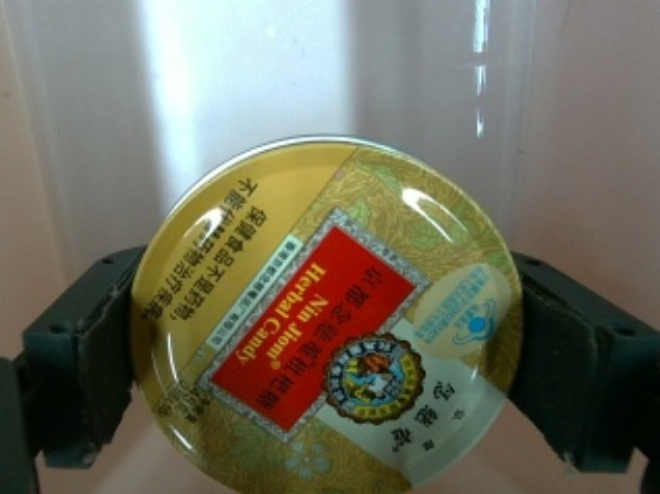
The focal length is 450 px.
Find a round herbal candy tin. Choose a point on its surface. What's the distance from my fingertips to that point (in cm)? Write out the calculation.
Where the fingertips would meet: pixel (308, 270), depth ≈ 11.2 cm
Round herbal candy tin: pixel (326, 306), depth ≈ 6.8 cm
Forward = object depth − fingertip depth = 6.8 − 11.2 = -4.4 cm
Right of the fingertips ≈ -0.1 cm
Down from the fingertips ≈ 0.3 cm
Distance = √(forward² + right² + down²) = √((-4.4)² + (-0.1)² + 0.3²) = 4.4 cm
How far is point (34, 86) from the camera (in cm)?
13.0
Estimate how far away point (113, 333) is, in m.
0.064
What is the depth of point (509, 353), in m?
0.070
